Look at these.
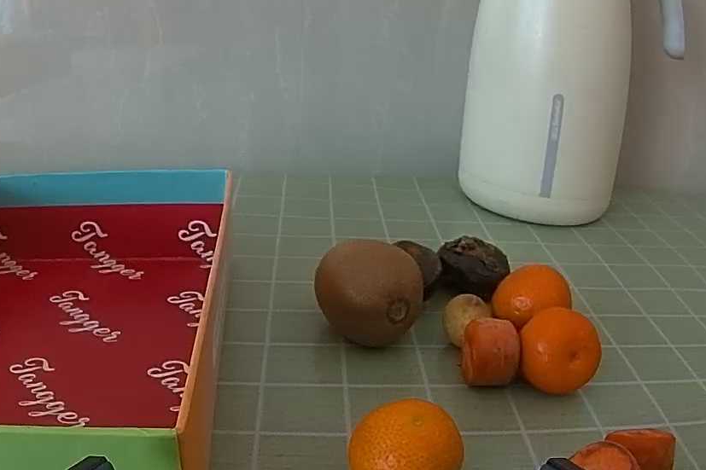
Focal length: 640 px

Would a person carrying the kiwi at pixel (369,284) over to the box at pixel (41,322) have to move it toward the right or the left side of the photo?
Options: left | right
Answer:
left
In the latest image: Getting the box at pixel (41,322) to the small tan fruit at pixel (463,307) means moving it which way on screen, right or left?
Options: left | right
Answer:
right
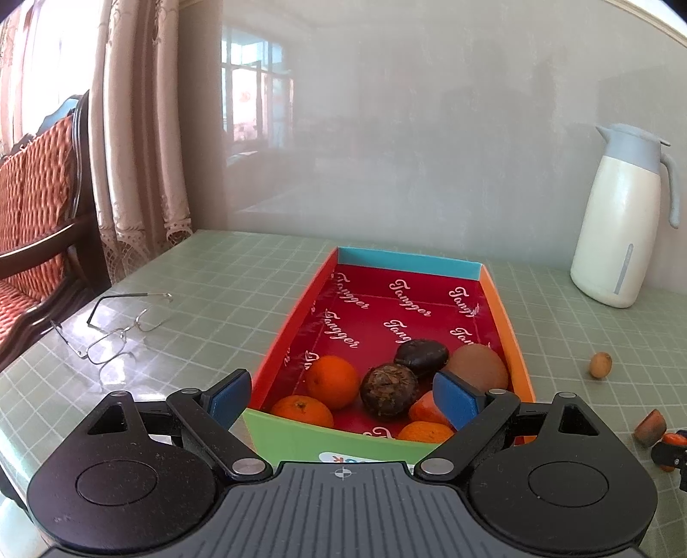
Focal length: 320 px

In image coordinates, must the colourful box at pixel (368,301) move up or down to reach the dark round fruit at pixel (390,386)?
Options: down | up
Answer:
down
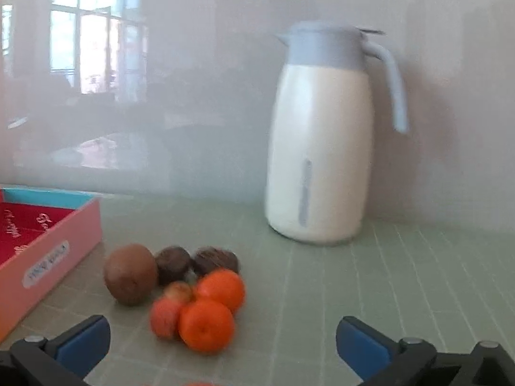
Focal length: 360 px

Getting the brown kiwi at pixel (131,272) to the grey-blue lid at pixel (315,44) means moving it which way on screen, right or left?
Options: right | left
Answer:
right
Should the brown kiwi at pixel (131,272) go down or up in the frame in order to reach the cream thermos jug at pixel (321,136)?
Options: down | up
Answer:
up
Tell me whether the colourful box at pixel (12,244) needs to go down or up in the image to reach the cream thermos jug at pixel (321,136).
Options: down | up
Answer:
up
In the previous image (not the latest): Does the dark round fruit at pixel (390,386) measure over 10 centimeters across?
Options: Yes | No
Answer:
No
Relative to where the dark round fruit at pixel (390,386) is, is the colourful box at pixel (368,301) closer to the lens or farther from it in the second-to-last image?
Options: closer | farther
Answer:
farther
